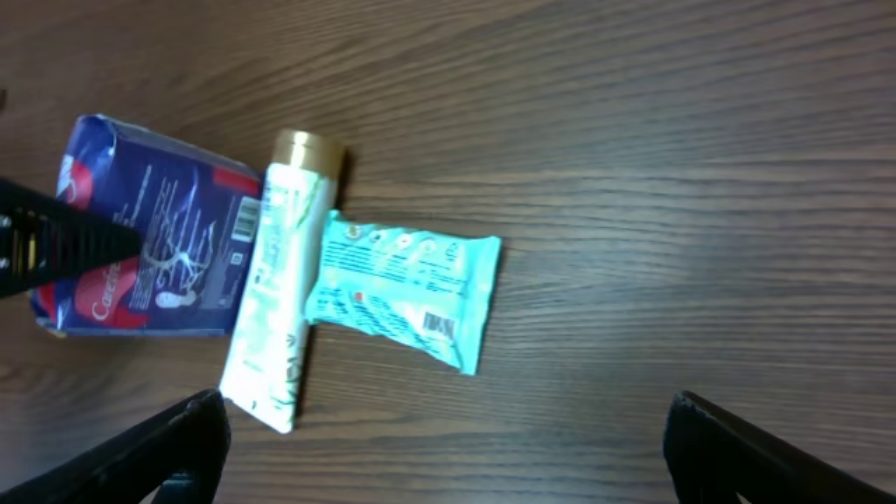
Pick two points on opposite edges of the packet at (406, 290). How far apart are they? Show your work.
Actual size ≈ 11.9 cm
Edges: (320, 273), (487, 307)
Size in the image = √((487 − 320)² + (307 − 273)²) = 170 px
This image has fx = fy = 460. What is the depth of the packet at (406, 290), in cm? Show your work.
Distance from the camera = focal length × actual size ÷ size in the image = 460 × 11.9 ÷ 170 = 32.2 cm
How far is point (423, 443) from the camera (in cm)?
30.3
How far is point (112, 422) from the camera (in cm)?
40.1
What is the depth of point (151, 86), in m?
0.436
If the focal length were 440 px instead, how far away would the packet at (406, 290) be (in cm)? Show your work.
Distance from the camera = focal length × actual size ÷ size in the image = 440 × 11.9 ÷ 170 = 30.8 cm
